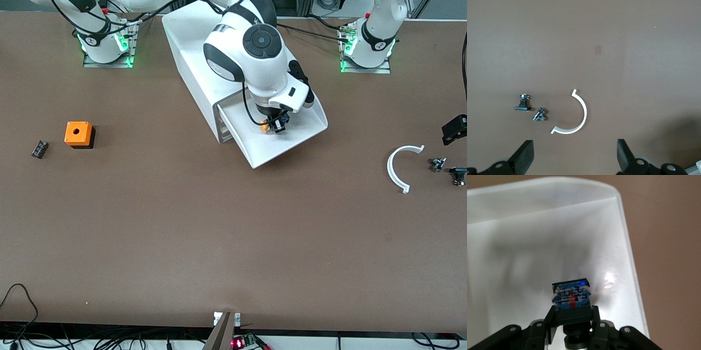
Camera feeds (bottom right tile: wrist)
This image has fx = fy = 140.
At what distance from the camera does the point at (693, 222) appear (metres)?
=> ~0.396 m
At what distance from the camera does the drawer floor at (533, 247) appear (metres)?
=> ~0.184 m
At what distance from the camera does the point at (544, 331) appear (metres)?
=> ~0.110 m
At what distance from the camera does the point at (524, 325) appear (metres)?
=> ~0.181 m
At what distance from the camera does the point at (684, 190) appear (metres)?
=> ~0.399 m
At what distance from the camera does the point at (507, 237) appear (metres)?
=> ~0.184 m
